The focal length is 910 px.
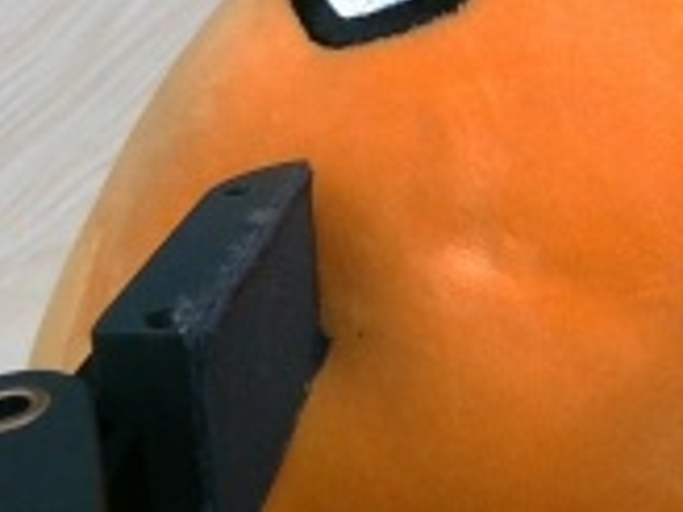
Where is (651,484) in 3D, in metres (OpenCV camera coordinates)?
(0.029, 0.021, 0.082)

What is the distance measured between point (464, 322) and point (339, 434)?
1.6cm

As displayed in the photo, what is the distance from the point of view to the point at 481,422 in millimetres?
84

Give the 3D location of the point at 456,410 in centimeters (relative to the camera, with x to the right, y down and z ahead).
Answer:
(1.1, 1.4, 8.5)

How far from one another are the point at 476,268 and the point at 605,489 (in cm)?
2.4

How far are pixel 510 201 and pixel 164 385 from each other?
3.7 centimetres

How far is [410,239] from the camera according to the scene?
0.091 meters

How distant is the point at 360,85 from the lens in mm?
97

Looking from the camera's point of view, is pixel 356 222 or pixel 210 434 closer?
pixel 210 434

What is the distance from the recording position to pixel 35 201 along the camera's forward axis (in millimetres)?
243

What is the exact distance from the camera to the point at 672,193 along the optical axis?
87 millimetres

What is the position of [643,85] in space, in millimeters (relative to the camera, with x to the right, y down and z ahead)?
(31, -18, 89)

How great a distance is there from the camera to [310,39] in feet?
0.331

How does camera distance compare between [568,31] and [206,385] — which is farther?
[568,31]

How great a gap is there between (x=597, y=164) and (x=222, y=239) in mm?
39

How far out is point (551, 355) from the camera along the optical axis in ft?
0.276

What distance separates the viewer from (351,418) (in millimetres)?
90

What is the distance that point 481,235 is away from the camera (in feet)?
0.290

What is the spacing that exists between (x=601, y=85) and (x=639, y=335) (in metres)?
0.026

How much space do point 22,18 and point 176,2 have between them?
4.7 cm

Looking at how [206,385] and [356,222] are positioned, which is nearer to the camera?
[206,385]
